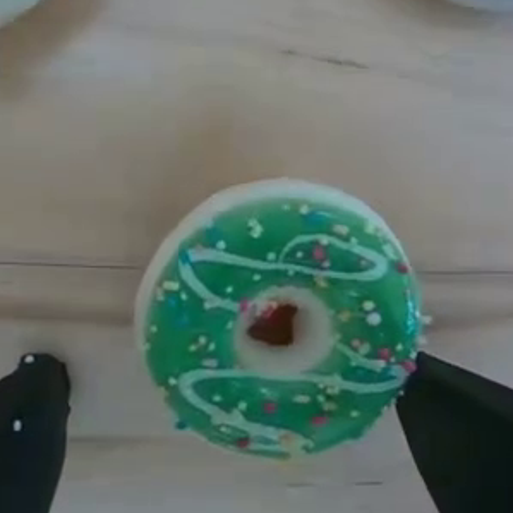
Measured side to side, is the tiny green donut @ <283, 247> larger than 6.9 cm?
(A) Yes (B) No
B
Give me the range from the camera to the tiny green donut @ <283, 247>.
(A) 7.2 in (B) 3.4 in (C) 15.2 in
B
